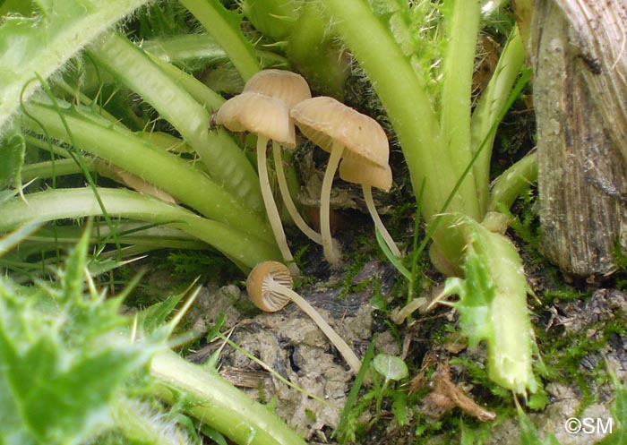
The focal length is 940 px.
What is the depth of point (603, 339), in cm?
14.5
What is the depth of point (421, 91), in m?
0.158
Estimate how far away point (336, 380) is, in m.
0.158
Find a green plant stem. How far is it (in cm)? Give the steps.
Position in the image: (149, 165)
Opposite edges: (30, 104), (269, 231)
Size in pixels = √((269 - 30)² + (231 - 104)²) = 271 px
True size ≈ 4.8 cm
Distance = focal length · true size / size in pixels = 940 · 4.8 / 271 = 16.6 cm
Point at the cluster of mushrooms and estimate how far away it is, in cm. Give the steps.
Position in the image: (347, 155)
Opposite edges: (298, 74), (355, 370)
Size in pixels = √((355 - 298)² + (370 - 74)²) = 301 px
True size ≈ 5.1 cm
Distance = focal length · true size / size in pixels = 940 · 5.1 / 301 = 15.9 cm
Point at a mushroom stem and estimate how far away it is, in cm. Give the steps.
Position in the image: (273, 205)
Opposite edges: (257, 137), (291, 273)
Size in pixels = √((291 - 257)² + (273 - 137)²) = 140 px
True size ≈ 2.6 cm
Distance = focal length · true size / size in pixels = 940 · 2.6 / 140 = 17.5 cm
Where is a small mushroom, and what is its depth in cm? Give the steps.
Position in the image: (266, 130)
Opposite edges: (250, 92), (293, 273)
Size in pixels = √((293 - 250)² + (273 - 92)²) = 186 px
True size ≈ 3.1 cm
Distance = focal length · true size / size in pixels = 940 · 3.1 / 186 = 15.7 cm
